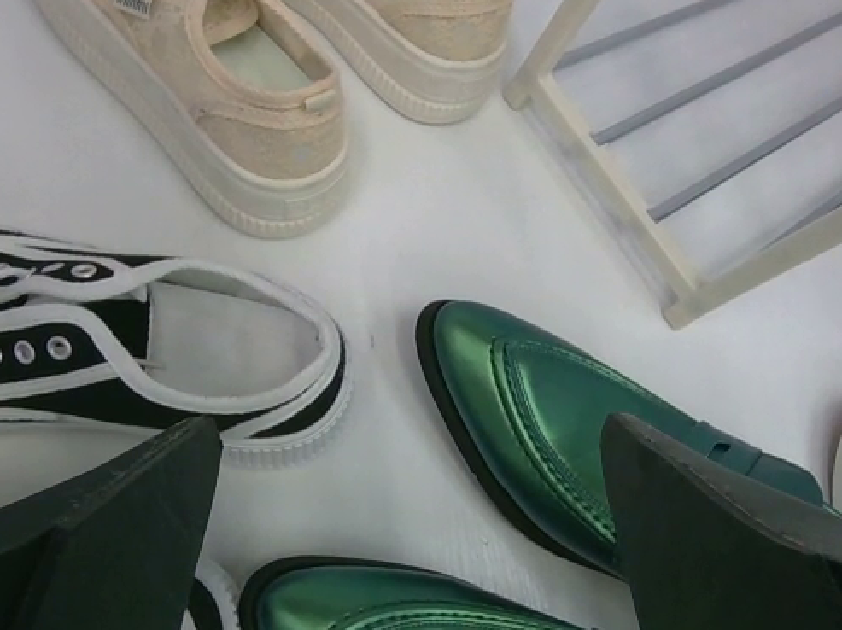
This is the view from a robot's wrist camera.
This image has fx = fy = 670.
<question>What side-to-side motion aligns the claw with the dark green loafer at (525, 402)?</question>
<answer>Best guess: 5.3 centimetres to the right.</answer>
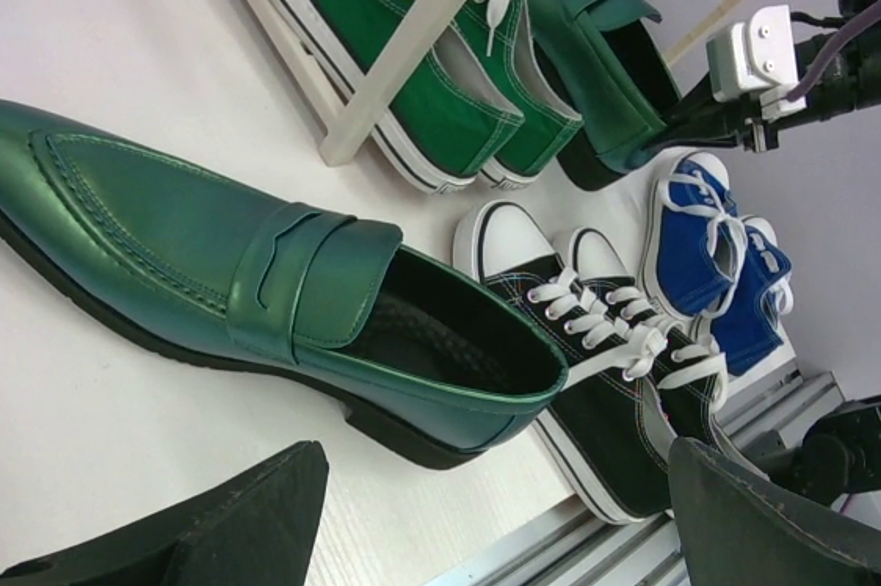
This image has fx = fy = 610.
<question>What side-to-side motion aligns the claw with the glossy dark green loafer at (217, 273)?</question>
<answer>Best guess: 12.2 centimetres to the left.</answer>
